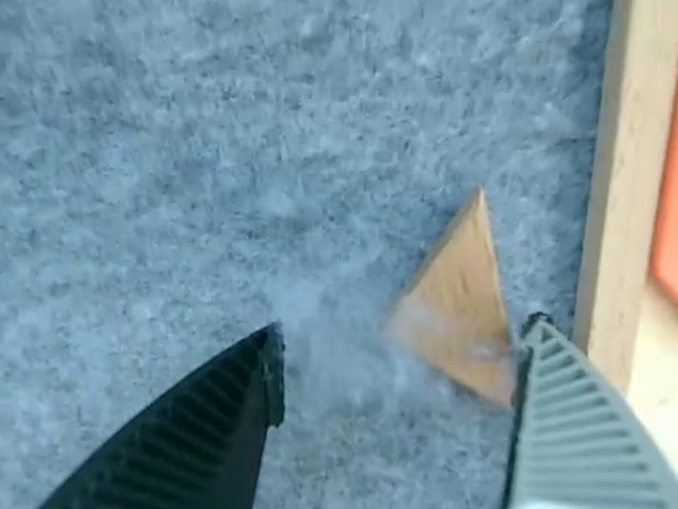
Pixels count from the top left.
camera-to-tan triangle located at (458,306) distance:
12.2 cm.
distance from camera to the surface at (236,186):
12.4 cm.
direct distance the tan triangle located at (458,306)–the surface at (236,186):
4.9 cm.
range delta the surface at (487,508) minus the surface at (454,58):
2.7 cm.
